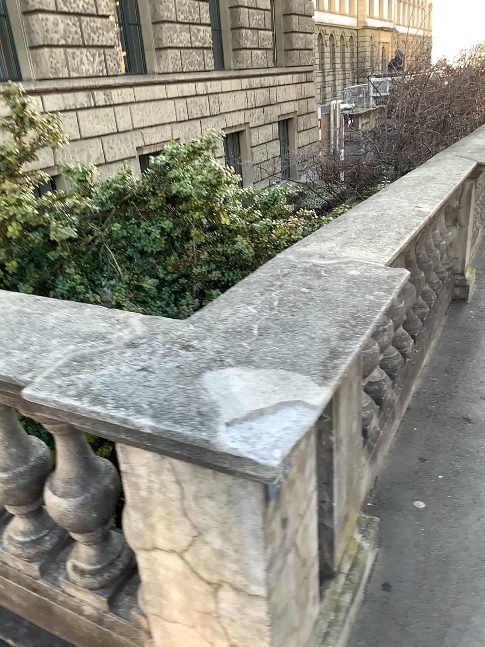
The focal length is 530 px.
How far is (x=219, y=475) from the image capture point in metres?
1.02

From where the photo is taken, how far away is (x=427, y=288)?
3.53 m

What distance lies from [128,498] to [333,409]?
598mm

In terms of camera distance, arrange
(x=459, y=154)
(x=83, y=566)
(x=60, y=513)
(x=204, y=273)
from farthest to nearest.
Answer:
(x=459, y=154)
(x=204, y=273)
(x=83, y=566)
(x=60, y=513)

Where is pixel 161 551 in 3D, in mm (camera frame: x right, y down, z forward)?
(-183, 538, 1226)

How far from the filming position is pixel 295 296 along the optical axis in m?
1.33

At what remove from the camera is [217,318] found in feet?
4.00

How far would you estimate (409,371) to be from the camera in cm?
274

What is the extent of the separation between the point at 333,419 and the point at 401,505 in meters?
0.88

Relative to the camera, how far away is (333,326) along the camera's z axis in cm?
116

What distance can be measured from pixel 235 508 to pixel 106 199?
2135 millimetres

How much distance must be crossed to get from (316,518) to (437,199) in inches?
61.2

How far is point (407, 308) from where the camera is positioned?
9.82 feet

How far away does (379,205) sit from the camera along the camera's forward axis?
7.74 ft

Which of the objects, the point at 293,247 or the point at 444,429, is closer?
the point at 293,247

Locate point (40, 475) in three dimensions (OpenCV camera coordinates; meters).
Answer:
(-0.59, 0.46, 1.56)

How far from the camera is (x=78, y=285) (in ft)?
8.93

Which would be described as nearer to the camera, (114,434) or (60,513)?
(114,434)

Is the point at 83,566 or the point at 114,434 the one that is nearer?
the point at 114,434

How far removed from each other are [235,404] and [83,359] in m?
0.37

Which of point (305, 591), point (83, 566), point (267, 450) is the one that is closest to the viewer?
point (267, 450)

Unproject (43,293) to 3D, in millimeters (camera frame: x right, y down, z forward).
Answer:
(-981, -115, 2643)

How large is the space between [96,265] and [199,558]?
1.95 metres
